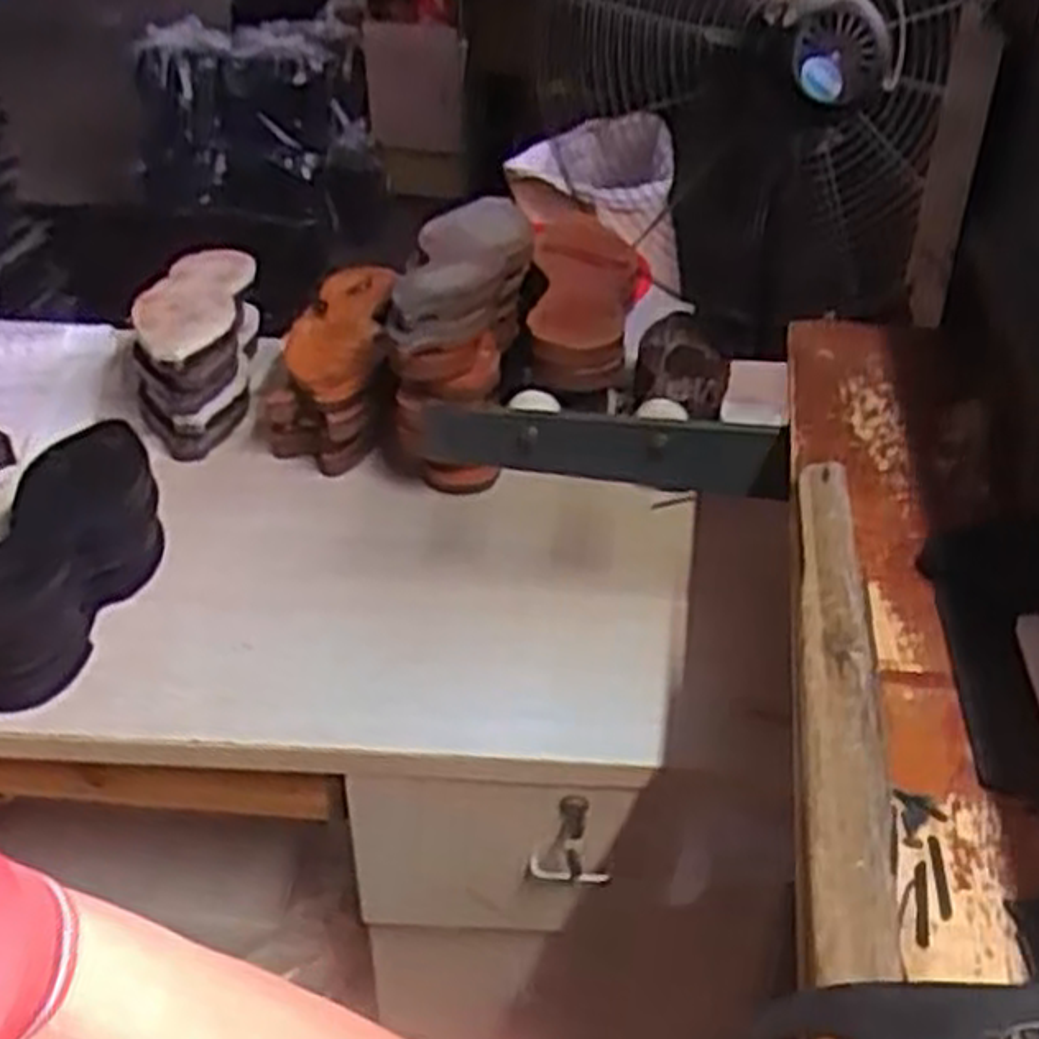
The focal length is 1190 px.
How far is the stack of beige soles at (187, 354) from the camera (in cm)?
126.6
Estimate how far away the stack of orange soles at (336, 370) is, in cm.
127.3
